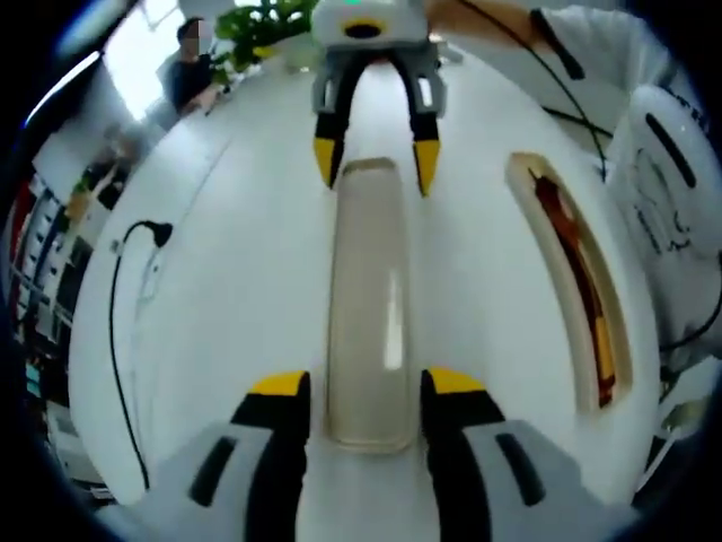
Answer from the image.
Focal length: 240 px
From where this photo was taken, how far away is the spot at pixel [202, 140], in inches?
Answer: Roughly 15.0 inches.
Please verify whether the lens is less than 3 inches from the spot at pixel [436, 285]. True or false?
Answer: False
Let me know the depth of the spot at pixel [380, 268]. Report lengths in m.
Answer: Depth: 0.168 meters.
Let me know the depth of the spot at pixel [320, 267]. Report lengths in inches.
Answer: Estimated at 6.9 inches.
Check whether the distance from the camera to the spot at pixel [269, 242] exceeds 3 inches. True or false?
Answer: True
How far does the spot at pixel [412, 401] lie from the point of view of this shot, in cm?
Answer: I'd say 12.5 centimeters.
